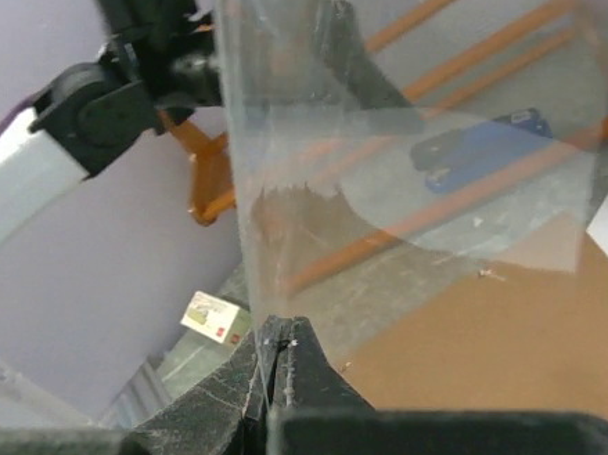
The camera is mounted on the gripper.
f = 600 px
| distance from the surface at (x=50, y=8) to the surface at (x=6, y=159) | 35.5cm |
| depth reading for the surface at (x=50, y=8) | 70.4cm |
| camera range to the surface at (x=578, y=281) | 57.1cm |
